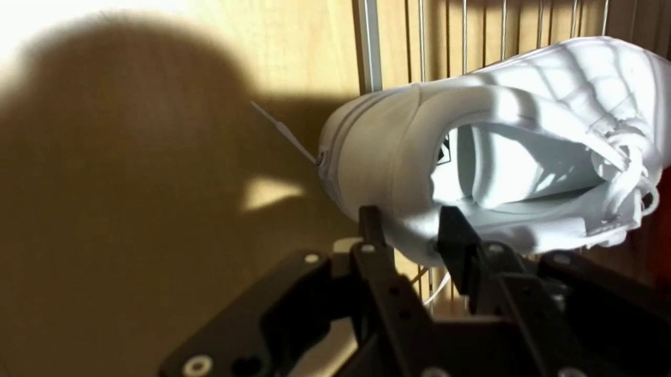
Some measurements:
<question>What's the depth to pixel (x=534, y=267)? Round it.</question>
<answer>Roughly 5 in.</answer>
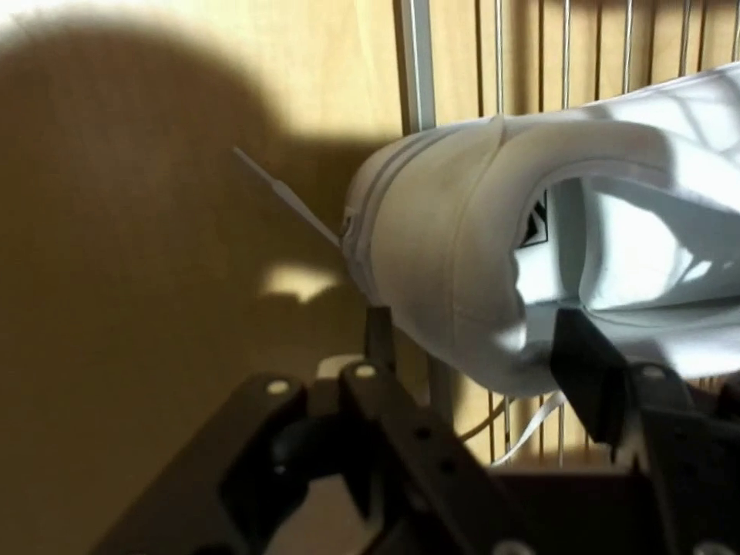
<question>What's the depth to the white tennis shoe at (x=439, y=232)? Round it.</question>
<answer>Roughly 6 in.</answer>
